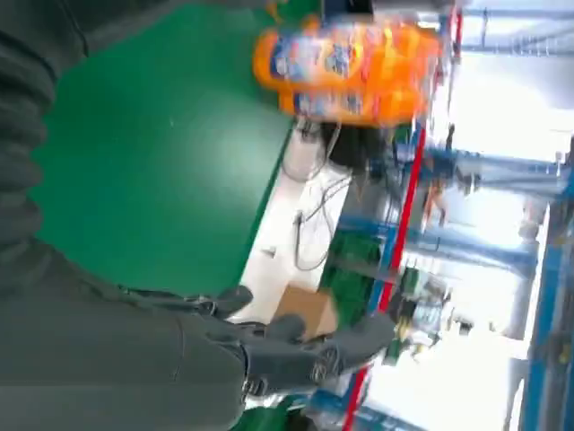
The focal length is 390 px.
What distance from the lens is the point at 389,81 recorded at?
609mm

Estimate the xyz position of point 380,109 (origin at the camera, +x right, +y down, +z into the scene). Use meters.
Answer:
(0.161, -0.182, 0.658)

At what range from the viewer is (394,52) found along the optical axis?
0.59m

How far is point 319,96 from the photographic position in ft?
2.27

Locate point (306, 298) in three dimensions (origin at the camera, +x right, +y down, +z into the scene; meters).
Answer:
(0.050, 0.211, 0.984)

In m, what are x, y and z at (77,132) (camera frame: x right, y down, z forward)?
(-0.203, -0.081, 0.386)

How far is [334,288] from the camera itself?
7.638 feet

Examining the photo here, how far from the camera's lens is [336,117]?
28.05 inches

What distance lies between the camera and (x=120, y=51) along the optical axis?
0.41m

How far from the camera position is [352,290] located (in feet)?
7.56

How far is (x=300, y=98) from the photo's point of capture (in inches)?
28.11

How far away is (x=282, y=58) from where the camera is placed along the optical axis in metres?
0.63
